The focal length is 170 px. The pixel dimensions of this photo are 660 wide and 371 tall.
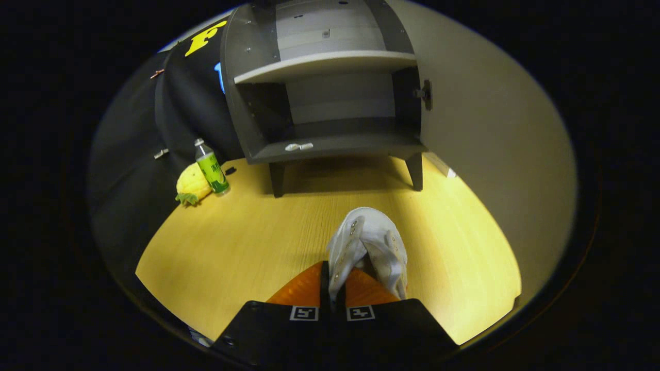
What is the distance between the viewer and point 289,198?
1.217 feet

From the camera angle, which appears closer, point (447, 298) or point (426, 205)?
point (447, 298)

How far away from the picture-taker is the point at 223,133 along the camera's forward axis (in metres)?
0.561

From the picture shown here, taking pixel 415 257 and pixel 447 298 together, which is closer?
pixel 447 298

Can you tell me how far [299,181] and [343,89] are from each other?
1.123 ft

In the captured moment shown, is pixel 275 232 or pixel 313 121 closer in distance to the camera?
pixel 275 232

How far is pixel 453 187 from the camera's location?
1.105 ft

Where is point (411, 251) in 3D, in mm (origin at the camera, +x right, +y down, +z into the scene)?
(118, 103, 224)

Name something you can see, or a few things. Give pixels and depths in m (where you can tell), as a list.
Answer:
- white shoe (374,242)
- grey shoe cabinet (330,147): 0.286 m
- yellow pineapple toy (192,184): 0.385 m
- green-labelled bottle (211,167): 0.375 m

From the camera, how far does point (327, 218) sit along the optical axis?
307mm

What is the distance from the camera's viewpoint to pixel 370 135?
320mm

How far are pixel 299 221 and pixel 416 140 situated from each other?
11.08 inches

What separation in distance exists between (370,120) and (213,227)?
0.524 m

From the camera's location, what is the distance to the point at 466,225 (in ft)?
0.788

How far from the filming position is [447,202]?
300 mm

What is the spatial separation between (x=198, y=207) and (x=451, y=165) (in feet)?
1.984

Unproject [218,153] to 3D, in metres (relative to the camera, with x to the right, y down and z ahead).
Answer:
(-0.523, -0.199, 0.615)

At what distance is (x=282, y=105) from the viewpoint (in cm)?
41.8
